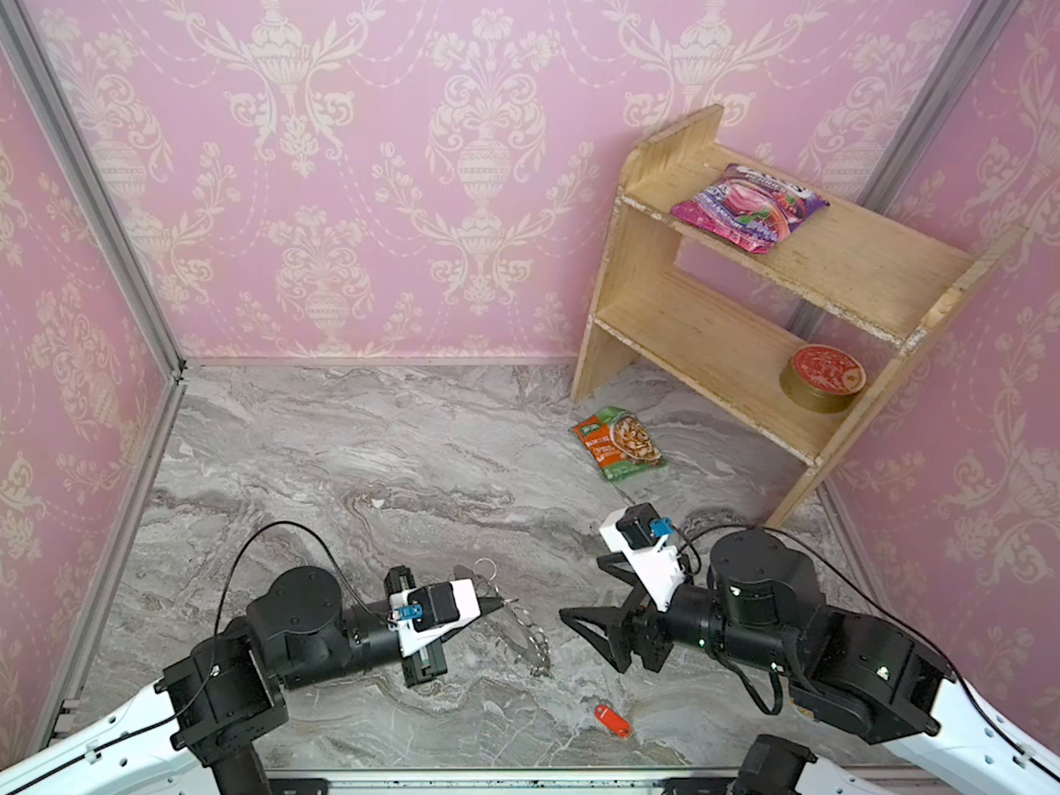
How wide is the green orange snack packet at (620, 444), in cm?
12.5
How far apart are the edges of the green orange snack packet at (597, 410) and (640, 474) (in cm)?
14.4
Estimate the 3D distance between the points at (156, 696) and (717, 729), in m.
0.681
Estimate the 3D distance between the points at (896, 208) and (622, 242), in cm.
43.8
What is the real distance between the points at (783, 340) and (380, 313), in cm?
68.4
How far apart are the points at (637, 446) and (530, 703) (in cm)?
47.4
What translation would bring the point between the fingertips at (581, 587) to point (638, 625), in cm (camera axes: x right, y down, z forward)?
2.8, 0.6, -10.5
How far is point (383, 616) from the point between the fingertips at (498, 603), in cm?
11.8
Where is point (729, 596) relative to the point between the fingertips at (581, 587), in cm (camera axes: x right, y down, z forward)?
8.1, -3.6, -16.5
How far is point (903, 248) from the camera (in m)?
0.765
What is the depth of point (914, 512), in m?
0.918
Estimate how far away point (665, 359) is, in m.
0.944
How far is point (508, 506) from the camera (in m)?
1.027
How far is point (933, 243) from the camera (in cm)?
76.8
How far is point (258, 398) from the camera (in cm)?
118.1
